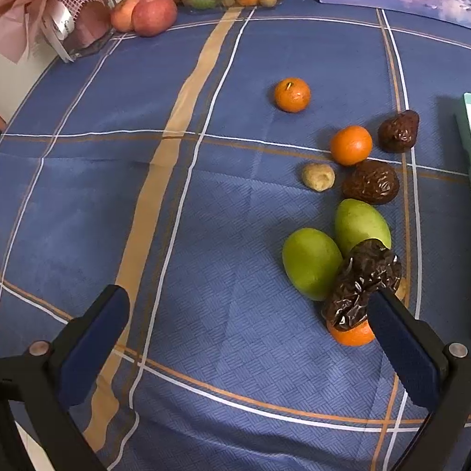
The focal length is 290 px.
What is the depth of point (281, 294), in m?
0.200
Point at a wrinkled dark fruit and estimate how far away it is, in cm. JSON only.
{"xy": [371, 265], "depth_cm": 14.2}
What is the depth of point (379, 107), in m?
0.252
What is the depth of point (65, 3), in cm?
28.6
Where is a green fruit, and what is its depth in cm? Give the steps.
Location: (312, 259)
Endpoints: (299, 290), (321, 231)
Size in the image = √((321 − 299)² + (290 − 231)²) = 63 px
Physical size ≈ 4.1 cm
Depth = focal length × physical size / size in the image = 290 × 4.1 / 63 = 18.9 cm
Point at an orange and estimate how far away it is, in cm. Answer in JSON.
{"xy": [351, 145], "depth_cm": 21.1}
